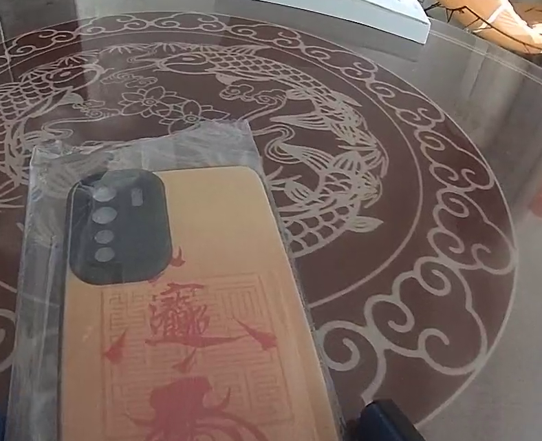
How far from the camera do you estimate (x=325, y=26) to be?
341mm

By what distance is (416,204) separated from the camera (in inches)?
7.44

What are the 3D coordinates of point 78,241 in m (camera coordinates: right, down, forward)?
(-0.063, 0.006, 0.130)

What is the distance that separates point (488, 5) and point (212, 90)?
1785mm

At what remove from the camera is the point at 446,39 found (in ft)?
1.321

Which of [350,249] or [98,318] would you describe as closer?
[98,318]

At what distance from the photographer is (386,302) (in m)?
0.147

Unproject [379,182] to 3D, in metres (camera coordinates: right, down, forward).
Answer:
(0.051, -0.018, 0.194)

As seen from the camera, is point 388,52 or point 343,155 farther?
point 388,52

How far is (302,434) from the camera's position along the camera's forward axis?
98mm

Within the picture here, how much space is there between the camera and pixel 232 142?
7.60 inches

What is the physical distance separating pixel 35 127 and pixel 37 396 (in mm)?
141

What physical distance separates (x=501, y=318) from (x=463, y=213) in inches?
2.25

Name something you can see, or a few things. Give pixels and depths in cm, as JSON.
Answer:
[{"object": "phone case", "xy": [191, 393], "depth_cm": 10.0}]

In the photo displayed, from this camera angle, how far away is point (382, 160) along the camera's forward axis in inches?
8.19

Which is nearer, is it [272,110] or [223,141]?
[223,141]

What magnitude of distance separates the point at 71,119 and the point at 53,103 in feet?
0.076

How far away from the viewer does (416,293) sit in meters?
0.153
